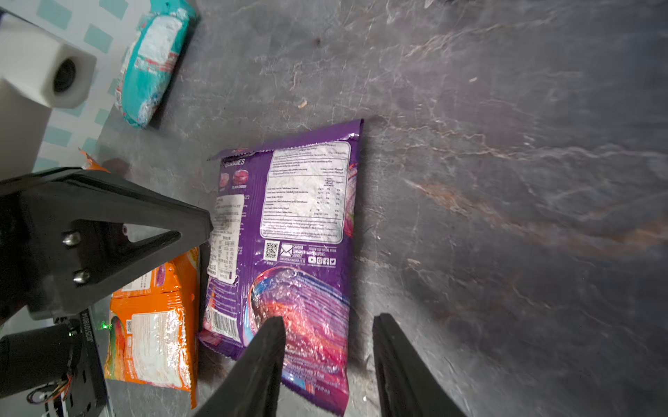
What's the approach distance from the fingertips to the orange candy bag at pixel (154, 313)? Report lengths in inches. Looks like 3.2 inches.
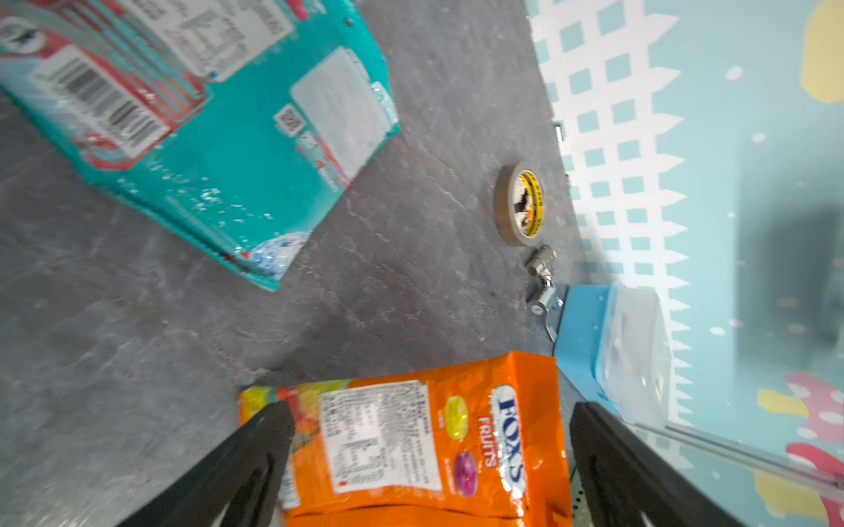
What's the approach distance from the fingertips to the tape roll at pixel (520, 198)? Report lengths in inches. Looks like 12.0 inches.
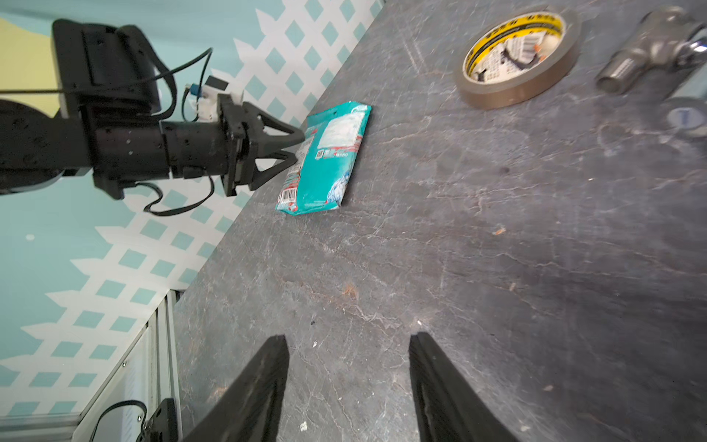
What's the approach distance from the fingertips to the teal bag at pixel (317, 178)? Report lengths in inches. Looks like 9.6 inches.
